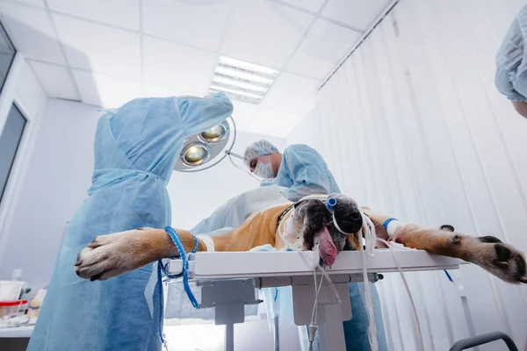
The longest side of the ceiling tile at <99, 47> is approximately sixty-six centimetres.
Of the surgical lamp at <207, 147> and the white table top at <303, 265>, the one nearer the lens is the white table top.
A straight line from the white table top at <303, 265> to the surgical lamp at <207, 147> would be one hundred sixteen centimetres long.
